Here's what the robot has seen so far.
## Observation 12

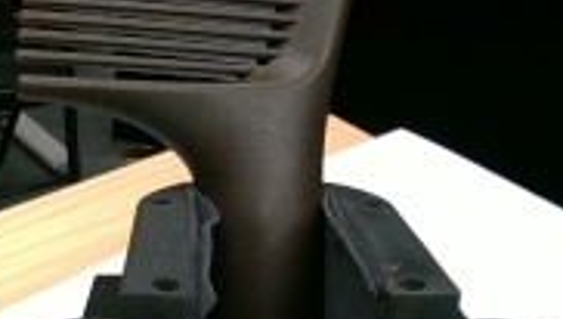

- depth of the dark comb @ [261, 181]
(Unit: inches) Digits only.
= 3.9
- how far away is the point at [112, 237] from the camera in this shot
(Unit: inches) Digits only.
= 16.2
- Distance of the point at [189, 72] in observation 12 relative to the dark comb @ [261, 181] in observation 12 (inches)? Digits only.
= 0.8
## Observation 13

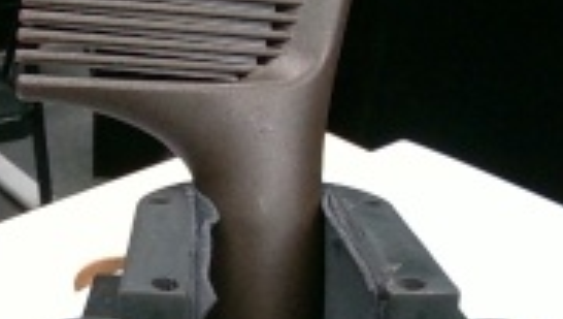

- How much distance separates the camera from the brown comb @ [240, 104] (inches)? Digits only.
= 4.0
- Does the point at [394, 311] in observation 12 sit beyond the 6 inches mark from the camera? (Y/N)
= N
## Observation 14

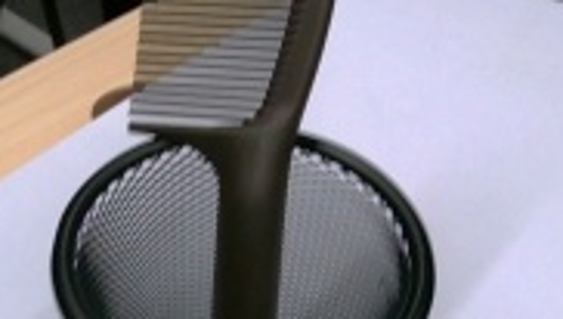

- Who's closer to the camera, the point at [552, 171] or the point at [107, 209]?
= point at [107, 209]
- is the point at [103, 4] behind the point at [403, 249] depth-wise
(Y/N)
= Y
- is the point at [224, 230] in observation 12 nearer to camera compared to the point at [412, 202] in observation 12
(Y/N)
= Y
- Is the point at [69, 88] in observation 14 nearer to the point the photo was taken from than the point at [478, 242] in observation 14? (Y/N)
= N
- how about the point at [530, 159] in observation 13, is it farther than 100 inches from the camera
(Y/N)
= N
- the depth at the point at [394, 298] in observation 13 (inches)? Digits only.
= 3.1
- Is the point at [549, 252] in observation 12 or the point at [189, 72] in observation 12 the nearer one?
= point at [189, 72] in observation 12
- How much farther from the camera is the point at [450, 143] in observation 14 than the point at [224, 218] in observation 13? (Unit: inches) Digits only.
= 10.0
